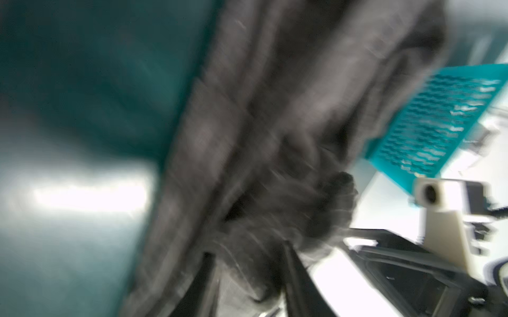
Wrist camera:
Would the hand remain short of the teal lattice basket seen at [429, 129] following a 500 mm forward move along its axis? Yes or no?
No
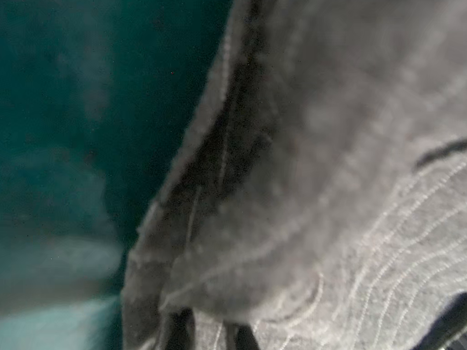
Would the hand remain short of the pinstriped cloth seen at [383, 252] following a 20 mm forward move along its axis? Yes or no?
No
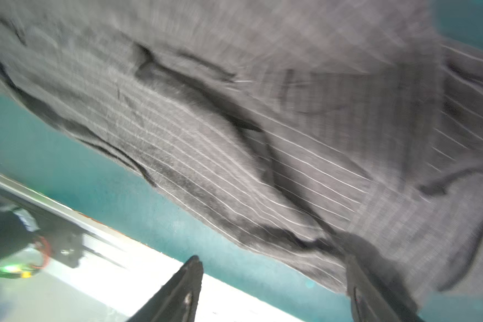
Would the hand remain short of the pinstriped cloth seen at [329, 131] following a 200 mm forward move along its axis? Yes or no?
No
